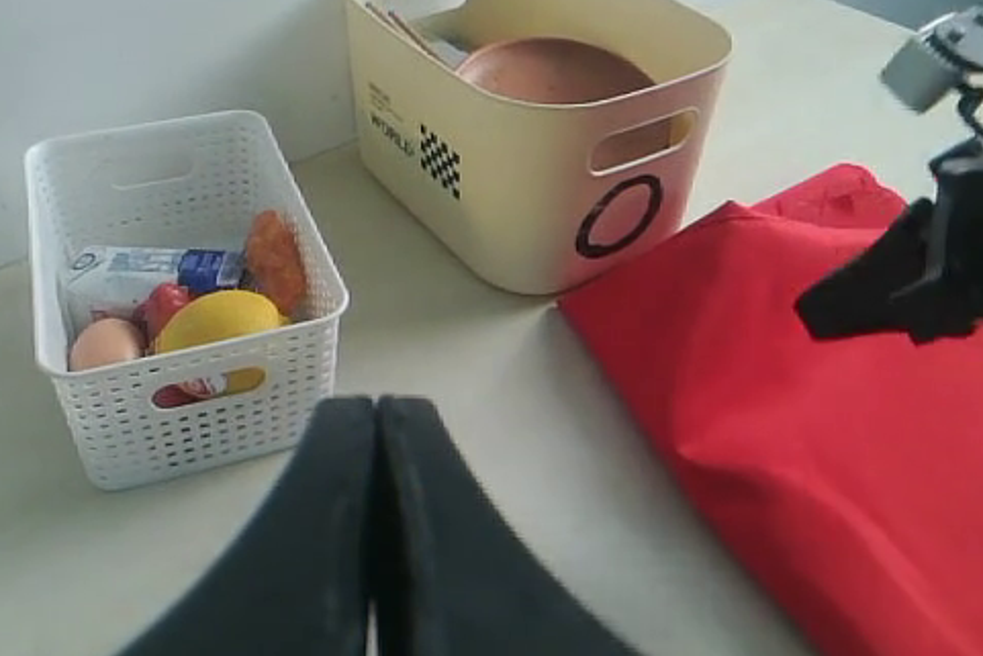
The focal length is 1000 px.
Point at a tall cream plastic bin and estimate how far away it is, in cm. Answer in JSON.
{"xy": [493, 170], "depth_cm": 59.2}
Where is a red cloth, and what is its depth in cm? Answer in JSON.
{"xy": [857, 466], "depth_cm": 51.7}
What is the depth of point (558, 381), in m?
0.575
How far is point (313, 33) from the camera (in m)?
0.726
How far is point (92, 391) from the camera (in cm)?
46.2
